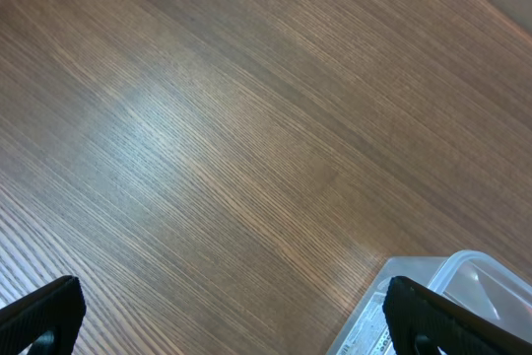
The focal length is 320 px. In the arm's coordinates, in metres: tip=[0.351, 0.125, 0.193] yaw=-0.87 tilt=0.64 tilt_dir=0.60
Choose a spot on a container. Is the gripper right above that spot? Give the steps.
Container: pixel (473, 281)
Where the gripper would land: (219, 255)
Offset right in the picture ≈ 0.253 m
Offset up in the picture ≈ -0.025 m
Picture right, in the arm's axes = (cos(yaw), sin(yaw)) = (cos(-0.87), sin(-0.87)) = (0.645, -0.764)
Picture up, in the arm's axes = (-sin(yaw), cos(yaw)) = (0.764, 0.645)
Move = offset right · picture right + offset up · picture up = 0.253 · (0.645, -0.764) + (-0.025) · (0.764, 0.645) = (0.144, -0.209) m
Target = tip + move = (0.351, 0.125) + (0.144, -0.209) = (0.495, -0.084) m
Distance to move = √(0.144² + (-0.209)²) = 0.254 m
Lined up (within 0.02 m)? 0.254 ≥ 0.02, so no
